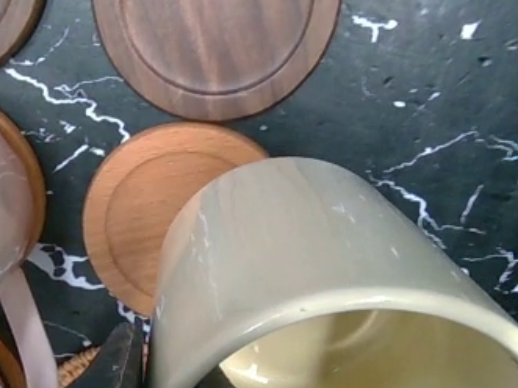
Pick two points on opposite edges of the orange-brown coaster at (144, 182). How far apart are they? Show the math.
True size ≈ 8.0 cm
Edges: (99, 275), (209, 125)
Apparent size = sqrt((209 - 99)^2 + (275 - 125)^2) = 186 px
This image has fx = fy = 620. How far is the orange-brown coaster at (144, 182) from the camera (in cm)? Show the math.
Distance = focal length * true size / apparent size = 620 * 8.0 / 186 = 26.7 cm
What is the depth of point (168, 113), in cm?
24.3
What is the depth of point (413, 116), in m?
0.238
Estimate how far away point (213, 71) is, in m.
0.230
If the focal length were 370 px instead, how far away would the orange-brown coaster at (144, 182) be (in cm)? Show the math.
Distance = focal length * true size / apparent size = 370 * 8.0 / 186 = 15.9 cm
